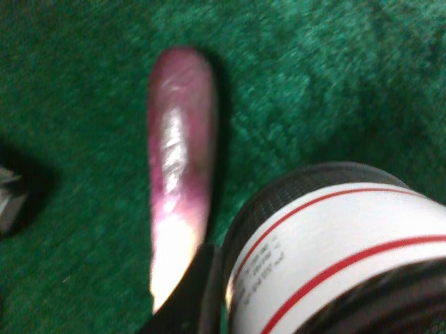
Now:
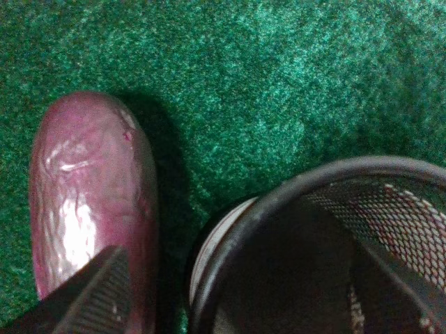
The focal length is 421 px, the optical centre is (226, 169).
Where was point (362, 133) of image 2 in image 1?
[345, 86]
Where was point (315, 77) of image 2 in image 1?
[318, 46]
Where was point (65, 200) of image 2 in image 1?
[174, 107]
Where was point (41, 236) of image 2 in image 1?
[159, 127]
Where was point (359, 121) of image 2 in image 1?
[345, 78]
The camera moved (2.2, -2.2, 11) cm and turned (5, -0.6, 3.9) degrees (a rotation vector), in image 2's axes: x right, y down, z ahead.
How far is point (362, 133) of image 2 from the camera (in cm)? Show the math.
Match in image 1: (345, 86)
Lens distortion: small
Corrected for the turn = (345, 86) rotated by (-5, 0.6, -3.9) degrees = (343, 115)
Parallax in x = 343 - 362 = -19 px
Pixels from centre = 343 - 226 = 117 px
Depth = (focal length × move right - pixels from centre × move ahead) / parallax = (421 × 2.2 - 117 × 11) / (-19) = (926.2 - 1287) / (-19) = -360.8 / (-19) = 19.0 cm
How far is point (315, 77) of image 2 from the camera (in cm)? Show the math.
Match in image 1: (318, 46)
Lens distortion: small
Corrected for the turn = (318, 46) rotated by (-5, 0.6, -3.9) degrees = (313, 79)
Parallax in x = 313 - 315 = -2 px, too small to triangulate
Estimated depth ≈ 19.8 cm
